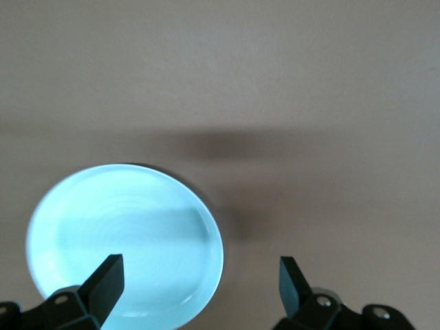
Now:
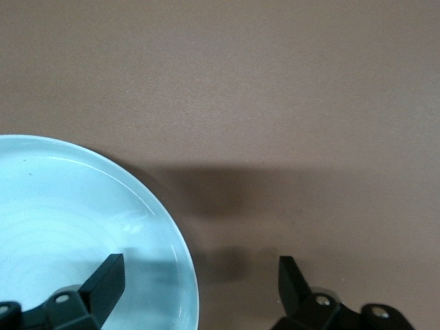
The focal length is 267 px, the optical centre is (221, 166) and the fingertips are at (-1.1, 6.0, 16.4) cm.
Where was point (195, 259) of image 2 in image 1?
[216, 216]
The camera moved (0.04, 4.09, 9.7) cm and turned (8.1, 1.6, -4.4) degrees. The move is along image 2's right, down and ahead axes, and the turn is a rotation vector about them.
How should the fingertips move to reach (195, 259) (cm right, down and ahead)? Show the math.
Match in image 1: (216, 216)
Lens distortion: small
Corrected for the turn = (216, 216) rotated by (-8.1, -1.6, 4.4) degrees = (203, 256)
Disparity in x = 203 - 195 = 8 px, too small to triangulate
Estimated depth ≈ 16.2 cm
Right of the camera = (x - centre x) × depth / focal length = (195 - 221) × 16.2 / 267 = -1.6 cm
Down from the camera = (y - centre y) × depth / focal length = (259 - 166) × 16.2 / 267 = 5.6 cm
From the fingertips = (right, down, depth) - fingertips = (-1.6, 5.6, 16.2) - (-1.1, 6.0, 16.4) = (-0.5, -0.4, -0.2) cm
Would the fingertips close on that exact spot? yes
